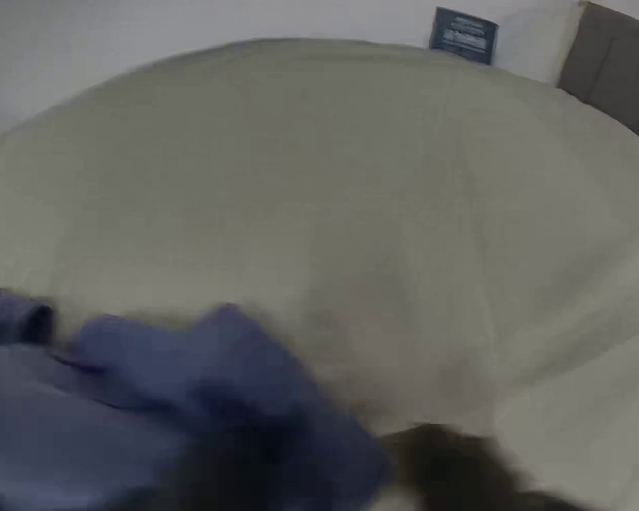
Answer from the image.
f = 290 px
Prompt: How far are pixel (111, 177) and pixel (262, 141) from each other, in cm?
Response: I'd say 13.8 centimetres.

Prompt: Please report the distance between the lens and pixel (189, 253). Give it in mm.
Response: Somewhere near 153 millimetres.

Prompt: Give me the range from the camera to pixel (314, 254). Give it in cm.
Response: I'd estimate 14.9 centimetres.

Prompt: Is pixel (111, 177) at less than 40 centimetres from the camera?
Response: Yes

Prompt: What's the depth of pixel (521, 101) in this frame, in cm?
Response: 33.1 centimetres from the camera.

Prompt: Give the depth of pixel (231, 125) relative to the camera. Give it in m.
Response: It's 0.246 metres away.

